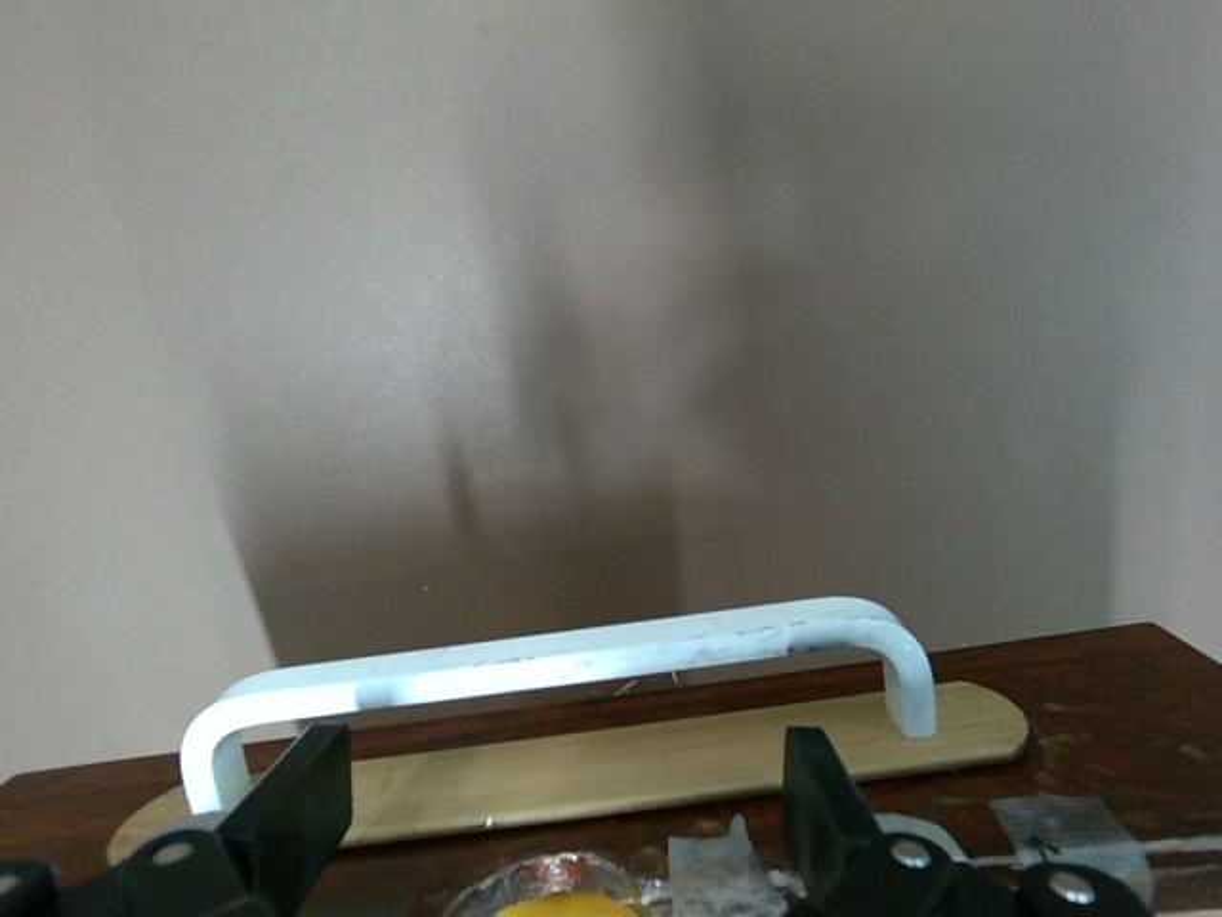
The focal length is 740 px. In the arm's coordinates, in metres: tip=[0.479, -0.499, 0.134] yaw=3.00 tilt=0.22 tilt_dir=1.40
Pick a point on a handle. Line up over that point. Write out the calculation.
Handle: at (787, 629)
Where the gripper would land: (592, 514)
Gap right in the picture ~ 0.048 m
Gap up in the picture ~ 0.028 m, after correcting for the viewing angle (in raw pixels, the point is below the landing spot)
Picture right, in the arm's axes = (cos(yaw), sin(yaw)) = (cos(3.00), sin(3.00)) = (-0.990, 0.141)
Picture up, in the arm's axes = (-sin(yaw), cos(yaw)) = (-0.141, -0.990)
Move = gap right * picture right + gap up * picture up = 0.048 * (-0.990, 0.141) + 0.028 * (-0.141, -0.990) = (-0.051, -0.021) m
New position = tip + move = (0.479, -0.499) + (-0.051, -0.021) = (0.428, -0.520) m
Distance to move = sqrt((-0.051)**2 + (-0.021)**2) = 0.055 m
Lined up before moving (within 0.02 m)? 0.055 >= 0.02, so no
